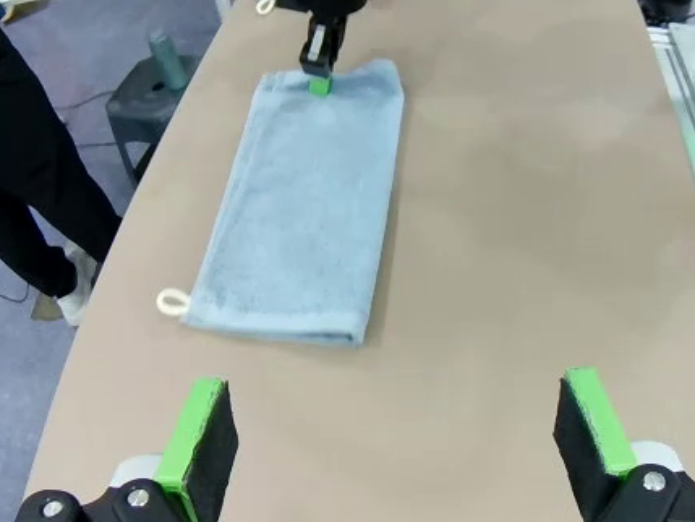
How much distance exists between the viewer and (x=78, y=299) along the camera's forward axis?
1.511 metres

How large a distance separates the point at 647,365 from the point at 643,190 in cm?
19.3

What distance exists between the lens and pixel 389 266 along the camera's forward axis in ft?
1.732

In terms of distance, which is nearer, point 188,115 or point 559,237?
point 559,237

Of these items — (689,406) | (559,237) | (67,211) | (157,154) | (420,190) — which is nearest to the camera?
(689,406)

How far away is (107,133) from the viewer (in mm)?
2079

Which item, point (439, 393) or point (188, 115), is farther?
point (188, 115)

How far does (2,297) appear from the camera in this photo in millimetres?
1706

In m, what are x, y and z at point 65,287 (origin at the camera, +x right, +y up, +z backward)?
(-0.753, -0.078, -1.448)

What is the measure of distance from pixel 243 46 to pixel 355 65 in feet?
0.555

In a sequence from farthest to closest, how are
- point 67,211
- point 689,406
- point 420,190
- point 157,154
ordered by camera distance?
1. point 67,211
2. point 157,154
3. point 420,190
4. point 689,406

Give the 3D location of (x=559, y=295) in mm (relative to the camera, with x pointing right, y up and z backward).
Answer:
(183, -32, -487)

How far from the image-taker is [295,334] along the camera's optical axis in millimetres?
501

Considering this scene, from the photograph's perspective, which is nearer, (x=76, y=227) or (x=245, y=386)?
(x=245, y=386)

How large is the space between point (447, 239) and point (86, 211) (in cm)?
92.6

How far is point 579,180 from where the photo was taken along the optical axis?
55.2 cm

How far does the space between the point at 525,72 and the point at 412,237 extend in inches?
10.86

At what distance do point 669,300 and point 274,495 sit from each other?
1.220 ft

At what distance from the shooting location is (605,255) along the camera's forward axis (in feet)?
1.644

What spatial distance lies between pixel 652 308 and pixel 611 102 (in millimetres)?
268

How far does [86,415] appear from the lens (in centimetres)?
48.2

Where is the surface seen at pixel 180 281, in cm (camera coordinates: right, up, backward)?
(-16.0, -2.0, -54.8)

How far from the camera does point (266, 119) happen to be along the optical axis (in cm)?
65.6
